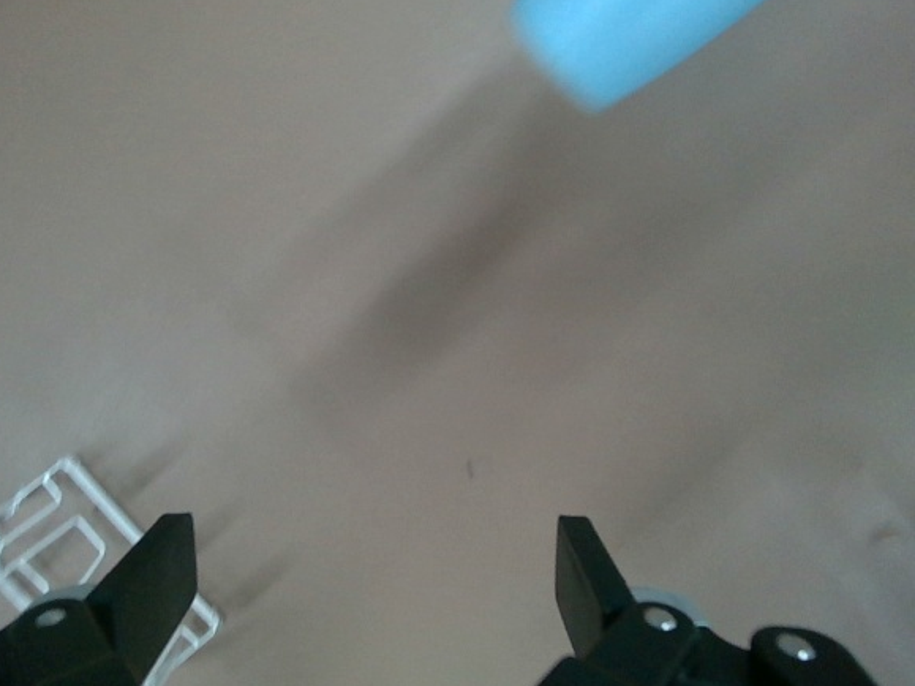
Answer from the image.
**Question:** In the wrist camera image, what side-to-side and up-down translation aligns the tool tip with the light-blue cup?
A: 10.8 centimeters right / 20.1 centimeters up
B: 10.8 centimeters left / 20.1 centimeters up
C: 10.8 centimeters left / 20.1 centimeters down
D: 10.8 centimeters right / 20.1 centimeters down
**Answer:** A: 10.8 centimeters right / 20.1 centimeters up

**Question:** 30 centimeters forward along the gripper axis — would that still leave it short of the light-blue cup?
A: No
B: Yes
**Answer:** A: No

